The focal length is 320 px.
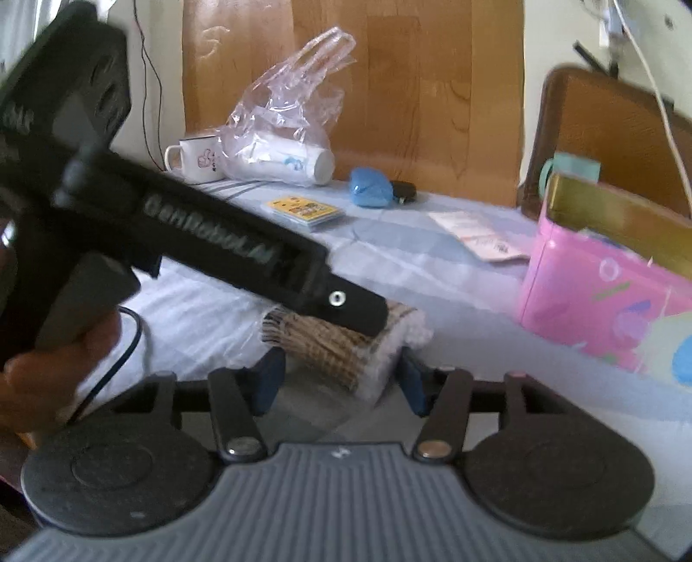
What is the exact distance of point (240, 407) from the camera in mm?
71

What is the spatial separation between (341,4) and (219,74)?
0.330 meters

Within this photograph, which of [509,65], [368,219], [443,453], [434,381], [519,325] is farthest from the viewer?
[509,65]

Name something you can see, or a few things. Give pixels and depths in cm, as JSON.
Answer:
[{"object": "mug", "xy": [199, 158], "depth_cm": 50.1}, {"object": "tin", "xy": [584, 303], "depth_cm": 14.9}]

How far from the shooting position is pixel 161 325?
18.7cm

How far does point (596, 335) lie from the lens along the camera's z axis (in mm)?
149

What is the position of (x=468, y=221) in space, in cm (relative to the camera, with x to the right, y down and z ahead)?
(13.2, -5.7, 30.8)

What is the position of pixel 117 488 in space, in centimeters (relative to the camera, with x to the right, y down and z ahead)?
(-3.8, 3.7, 3.7)

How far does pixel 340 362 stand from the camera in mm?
137

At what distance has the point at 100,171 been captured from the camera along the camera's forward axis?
63 mm

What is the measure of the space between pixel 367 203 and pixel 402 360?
0.282 m

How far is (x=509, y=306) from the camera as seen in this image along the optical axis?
0.203 meters

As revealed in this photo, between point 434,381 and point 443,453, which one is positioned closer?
point 443,453

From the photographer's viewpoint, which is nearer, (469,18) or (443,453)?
(443,453)

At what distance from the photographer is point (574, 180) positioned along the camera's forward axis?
34.0cm

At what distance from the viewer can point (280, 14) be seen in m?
0.463

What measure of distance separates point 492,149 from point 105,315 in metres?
0.551

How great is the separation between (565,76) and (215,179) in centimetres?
62.2
